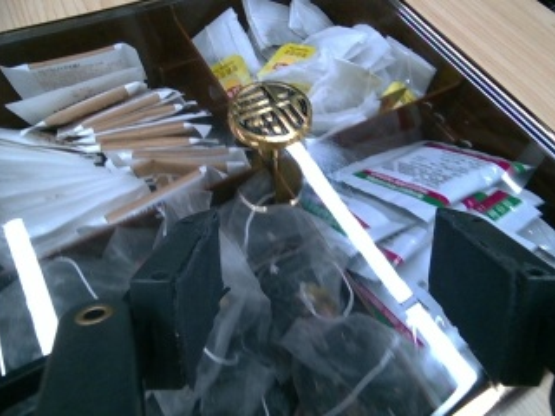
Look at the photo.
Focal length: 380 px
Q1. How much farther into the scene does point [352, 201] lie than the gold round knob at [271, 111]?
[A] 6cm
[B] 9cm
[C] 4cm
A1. [C]

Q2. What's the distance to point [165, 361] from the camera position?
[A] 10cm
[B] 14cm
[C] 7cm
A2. [C]

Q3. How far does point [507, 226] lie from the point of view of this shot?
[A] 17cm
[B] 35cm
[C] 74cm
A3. [A]

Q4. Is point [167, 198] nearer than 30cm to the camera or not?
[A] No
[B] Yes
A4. [B]

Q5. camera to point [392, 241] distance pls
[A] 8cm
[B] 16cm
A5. [B]

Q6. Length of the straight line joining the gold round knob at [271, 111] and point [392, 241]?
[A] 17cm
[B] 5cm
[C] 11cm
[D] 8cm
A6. [D]

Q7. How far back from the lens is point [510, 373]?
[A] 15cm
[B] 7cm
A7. [B]

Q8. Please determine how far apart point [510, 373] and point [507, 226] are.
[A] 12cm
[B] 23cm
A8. [A]

